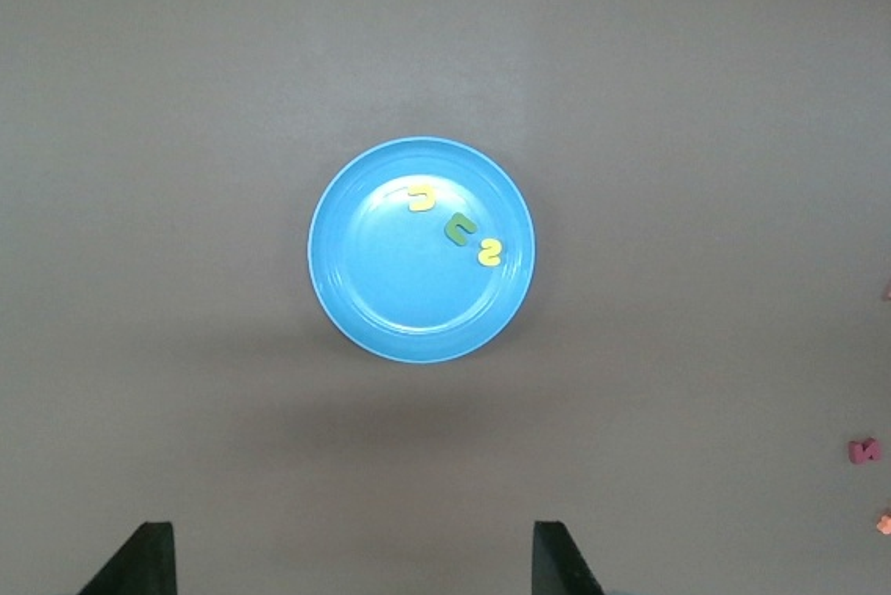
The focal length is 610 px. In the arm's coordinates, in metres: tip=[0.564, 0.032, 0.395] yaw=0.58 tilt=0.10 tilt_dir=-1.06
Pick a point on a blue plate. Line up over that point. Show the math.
Blue plate: at (386, 286)
Spot straight below the gripper: (385, 291)
Error right in the image ~ 0.001 m
Error up in the image ~ 0.004 m
Image right, in the arm's axes = (cos(yaw), sin(yaw)) = (cos(0.58), sin(0.58)) = (0.836, 0.548)
Image up, in the arm's axes = (-sin(yaw), cos(yaw)) = (-0.548, 0.836)
Move = error right * image right + error up * image up = 0.001 * (0.836, 0.548) + 0.004 * (-0.548, 0.836) = (-0.001, 0.004) m
Target = tip + move = (0.564, 0.032) + (-0.001, 0.004) = (0.563, 0.036) m
Distance to move = sqrt((-0.001)**2 + 0.004**2) = 0.004 m
Lined up to begin with (within 0.02 m)? 0.004 < 0.02, so yes
